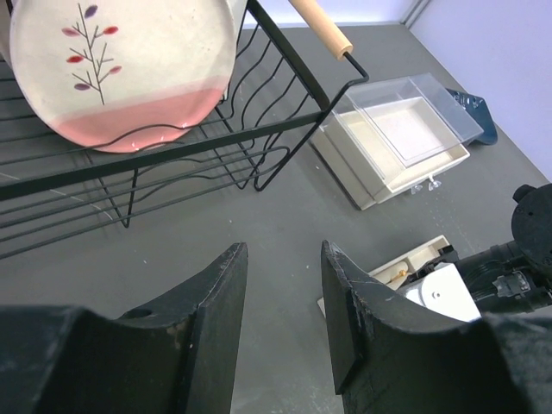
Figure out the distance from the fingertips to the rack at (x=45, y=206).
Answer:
28.6 centimetres.
